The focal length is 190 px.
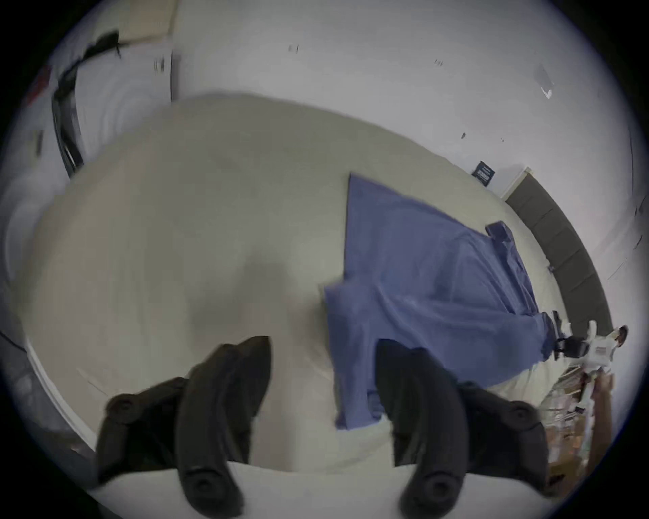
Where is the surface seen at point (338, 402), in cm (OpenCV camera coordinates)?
(1.3, 13.8, 15.3)

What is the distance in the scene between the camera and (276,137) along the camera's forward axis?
390mm

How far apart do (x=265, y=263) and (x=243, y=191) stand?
0.131 meters

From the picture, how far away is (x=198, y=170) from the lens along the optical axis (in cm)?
26.4

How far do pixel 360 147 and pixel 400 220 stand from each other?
30.9 cm

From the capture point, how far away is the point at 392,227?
29.1 cm

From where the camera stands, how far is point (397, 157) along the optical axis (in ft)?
1.730

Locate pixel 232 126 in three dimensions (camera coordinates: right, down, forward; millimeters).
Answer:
(-241, -350, 385)

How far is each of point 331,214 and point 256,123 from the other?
40.1 cm

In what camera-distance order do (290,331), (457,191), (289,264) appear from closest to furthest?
(290,331)
(289,264)
(457,191)

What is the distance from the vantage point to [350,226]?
10.79 inches

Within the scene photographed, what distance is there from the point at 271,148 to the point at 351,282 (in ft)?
1.084

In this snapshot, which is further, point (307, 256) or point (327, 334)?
point (307, 256)

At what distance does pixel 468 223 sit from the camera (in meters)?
0.426

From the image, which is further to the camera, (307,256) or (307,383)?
(307,256)

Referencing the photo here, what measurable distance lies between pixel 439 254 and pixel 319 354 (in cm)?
24.1

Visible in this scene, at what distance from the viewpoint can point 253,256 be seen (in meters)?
0.213

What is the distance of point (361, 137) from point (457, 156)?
0.760 meters

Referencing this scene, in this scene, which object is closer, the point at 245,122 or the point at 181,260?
the point at 181,260

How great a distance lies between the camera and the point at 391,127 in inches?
31.41

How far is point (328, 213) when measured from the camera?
0.923ft

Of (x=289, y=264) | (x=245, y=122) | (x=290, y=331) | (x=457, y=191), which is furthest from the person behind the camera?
(x=457, y=191)

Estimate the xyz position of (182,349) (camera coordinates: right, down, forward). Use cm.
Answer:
(-13.8, 8.7, 13.9)
